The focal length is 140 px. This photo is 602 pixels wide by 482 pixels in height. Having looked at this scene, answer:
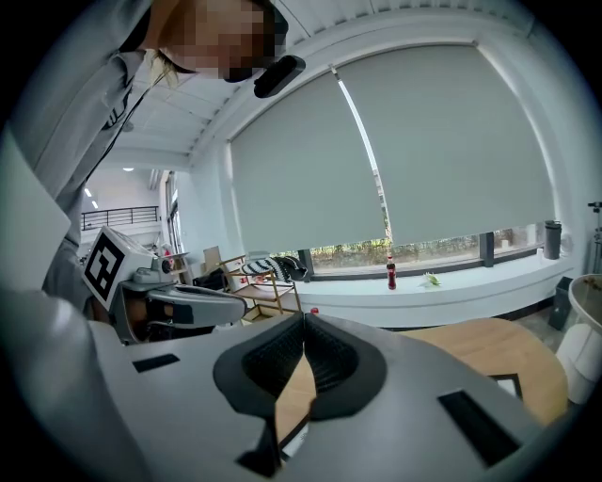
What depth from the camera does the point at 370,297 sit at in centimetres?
94.4

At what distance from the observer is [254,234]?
1795 mm

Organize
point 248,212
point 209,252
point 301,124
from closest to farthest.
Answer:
point 301,124, point 248,212, point 209,252

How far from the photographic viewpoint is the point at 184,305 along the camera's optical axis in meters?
0.105

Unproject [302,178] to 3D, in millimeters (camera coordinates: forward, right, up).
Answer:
(1328, -3, 620)

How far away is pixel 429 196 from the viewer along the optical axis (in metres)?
0.815

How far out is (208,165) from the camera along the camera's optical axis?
75.08 inches

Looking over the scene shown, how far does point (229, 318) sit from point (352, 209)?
1178 millimetres

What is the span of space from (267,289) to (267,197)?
40.41 inches

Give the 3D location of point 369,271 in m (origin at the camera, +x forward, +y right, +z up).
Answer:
(1.263, 0.632, -0.287)

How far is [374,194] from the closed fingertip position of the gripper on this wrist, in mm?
1167

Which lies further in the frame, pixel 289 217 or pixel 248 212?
pixel 248 212

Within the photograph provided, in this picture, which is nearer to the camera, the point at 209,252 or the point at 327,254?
the point at 327,254

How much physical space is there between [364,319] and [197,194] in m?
3.137

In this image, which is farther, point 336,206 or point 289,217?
point 289,217

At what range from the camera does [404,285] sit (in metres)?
0.915

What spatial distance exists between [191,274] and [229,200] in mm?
1716

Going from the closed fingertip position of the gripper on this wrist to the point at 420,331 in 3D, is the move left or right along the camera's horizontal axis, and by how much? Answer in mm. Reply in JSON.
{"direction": "right", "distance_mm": 466}

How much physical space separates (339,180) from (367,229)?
0.483 metres

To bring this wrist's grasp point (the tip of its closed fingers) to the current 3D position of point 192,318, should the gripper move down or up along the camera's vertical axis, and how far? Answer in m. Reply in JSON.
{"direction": "down", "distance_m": 0.021}

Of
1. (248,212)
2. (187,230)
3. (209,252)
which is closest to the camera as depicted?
(248,212)

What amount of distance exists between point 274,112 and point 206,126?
1324 millimetres

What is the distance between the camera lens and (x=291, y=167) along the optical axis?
1372mm

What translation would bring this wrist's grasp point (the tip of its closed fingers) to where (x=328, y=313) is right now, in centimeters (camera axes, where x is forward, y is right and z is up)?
(104.6, 23.4, -57.3)

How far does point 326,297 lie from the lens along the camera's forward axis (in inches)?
44.78

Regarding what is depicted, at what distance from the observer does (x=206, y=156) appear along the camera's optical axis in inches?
76.23

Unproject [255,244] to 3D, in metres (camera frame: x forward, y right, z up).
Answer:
(1.811, -0.622, -0.039)
